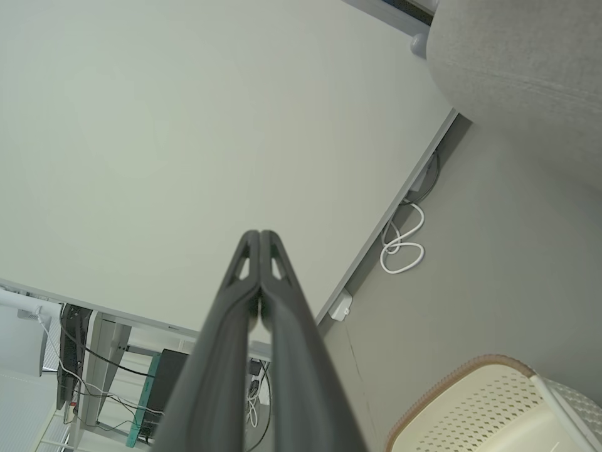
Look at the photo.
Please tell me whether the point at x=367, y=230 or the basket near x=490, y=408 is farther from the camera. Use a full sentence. Out of the point at x=367, y=230 and the basket near x=490, y=408, the one further from the camera is the point at x=367, y=230.
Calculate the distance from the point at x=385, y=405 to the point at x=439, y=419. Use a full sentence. As the crow flies, the point at x=385, y=405 to the point at x=439, y=419 is 289 mm.
